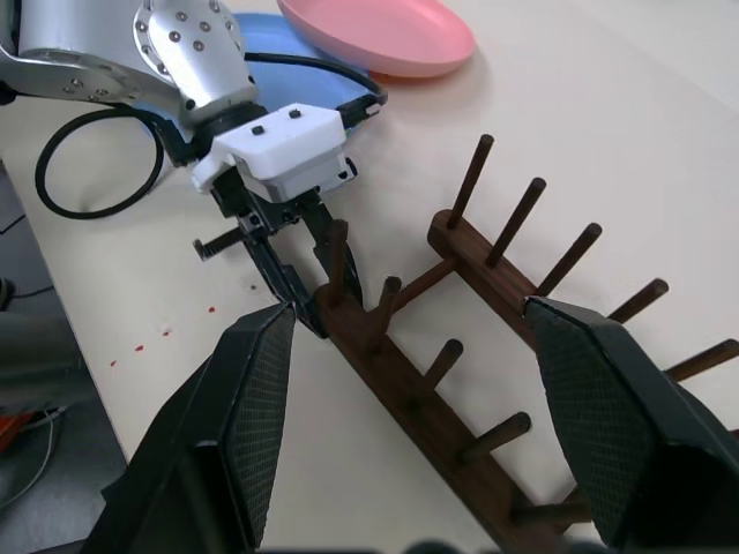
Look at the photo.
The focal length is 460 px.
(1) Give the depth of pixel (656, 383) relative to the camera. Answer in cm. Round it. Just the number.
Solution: 7
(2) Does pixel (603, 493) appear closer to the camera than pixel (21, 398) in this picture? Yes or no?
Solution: Yes.
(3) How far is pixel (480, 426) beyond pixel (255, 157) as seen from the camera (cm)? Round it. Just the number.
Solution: 7
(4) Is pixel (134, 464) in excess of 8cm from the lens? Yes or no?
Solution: No.
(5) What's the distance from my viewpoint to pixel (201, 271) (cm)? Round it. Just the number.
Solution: 29
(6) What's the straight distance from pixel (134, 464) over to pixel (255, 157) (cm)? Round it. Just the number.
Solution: 16
